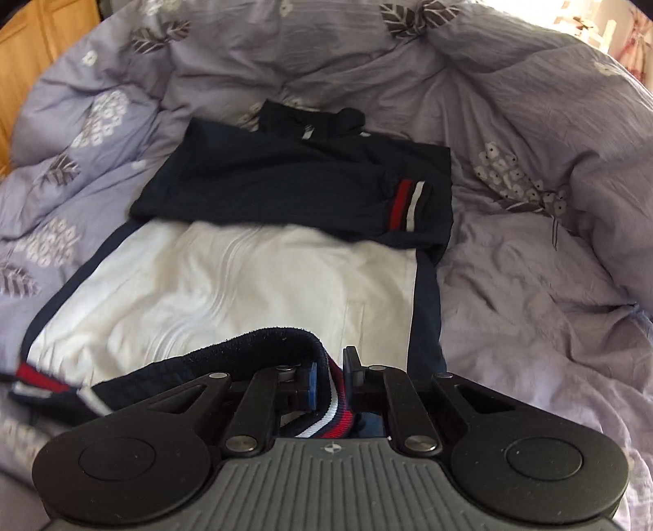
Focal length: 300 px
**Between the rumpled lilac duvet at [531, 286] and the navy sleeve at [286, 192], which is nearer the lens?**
rumpled lilac duvet

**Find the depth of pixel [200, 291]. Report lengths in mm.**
310

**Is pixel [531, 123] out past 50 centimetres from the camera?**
No.

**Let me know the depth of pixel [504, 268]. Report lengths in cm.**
30.4

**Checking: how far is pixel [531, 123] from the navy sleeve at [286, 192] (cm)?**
33.0

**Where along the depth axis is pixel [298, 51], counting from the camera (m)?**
0.415

